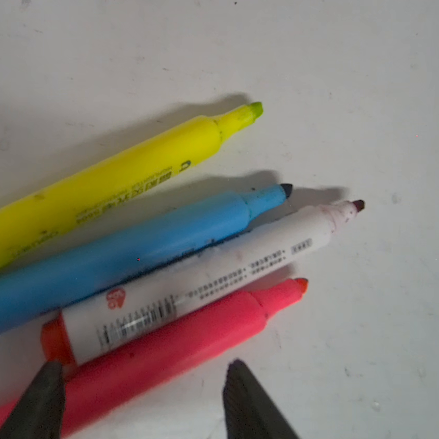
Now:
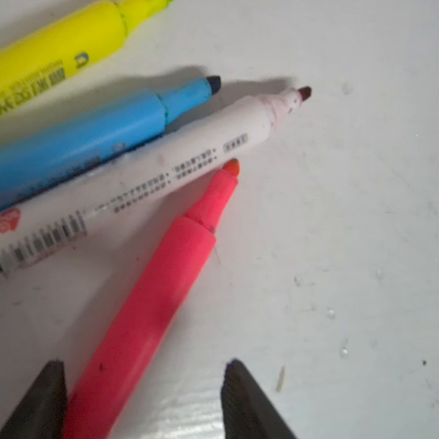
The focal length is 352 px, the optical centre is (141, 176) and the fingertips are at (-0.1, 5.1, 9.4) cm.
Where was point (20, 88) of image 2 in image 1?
[138, 187]
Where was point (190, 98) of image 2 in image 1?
[268, 202]
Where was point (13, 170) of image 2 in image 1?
[124, 254]
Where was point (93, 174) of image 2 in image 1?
[184, 264]
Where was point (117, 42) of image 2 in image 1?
[213, 151]
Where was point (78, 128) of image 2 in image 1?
[178, 221]
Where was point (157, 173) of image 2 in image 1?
[236, 267]
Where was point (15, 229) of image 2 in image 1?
[121, 307]
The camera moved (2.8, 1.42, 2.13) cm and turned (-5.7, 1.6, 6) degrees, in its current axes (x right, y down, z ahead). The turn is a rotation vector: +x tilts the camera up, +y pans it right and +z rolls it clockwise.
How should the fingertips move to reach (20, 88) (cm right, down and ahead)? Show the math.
In image 1: (138, 187)
Lens distortion: small
With the camera's turn undone = (138, 187) rotated by (5.7, -1.6, -6) degrees = (127, 153)
Parallax in x = 127 − 20 = 107 px
Pixels from centre = 127 − 141 = -14 px
Depth = (focal length × move right − pixels from centre × move ahead) ÷ parallax = (352 × 2.8 − (-14) × 2.13) ÷ 107 = (985.6 − (-29.82)) ÷ 107 = 1015.42 ÷ 107 = 9.5 cm
Right of the camera ≈ -3.3 cm
Down from the camera ≈ -2.2 cm
From the fingertips = (right, down, depth) − fingertips = (-3.3, -2.2, 9.5) − (-0.1, 5.1, 9.4) = (-3.2, -7.3, 0.1) cm
Is that point where the fingertips would close? no
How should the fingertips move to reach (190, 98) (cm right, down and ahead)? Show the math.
In image 1: (268, 202)
Lens distortion: small
With the camera's turn undone = (268, 202) rotated by (5.7, -1.6, -6) degrees = (257, 154)
Parallax in x = 257 − 190 = 67 px
Pixels from centre = 257 − 141 = 116 px
Depth = (focal length × move right − pixels from centre × move ahead) ÷ parallax = (352 × 2.8 − 116 × 2.13) ÷ 67 = (985.6 − 247.08) ÷ 67 = 738.52 ÷ 67 = 11.0 cm
Right of the camera = (x − centre x) × depth ÷ focal length = (190 − 141) × 11.0 ÷ 352 = 1.5 cm
Down from the camera = (y − centre y) × depth ÷ focal length = (98 − 176) × 11.0 ÷ 352 = -2.4 cm
From the fingertips = (right, down, depth) − fingertips = (1.5, -2.4, 11.0) − (-0.1, 5.1, 9.4) = (1.6, -7.5, 1.6) cm
Is that point where the fingertips would close? no
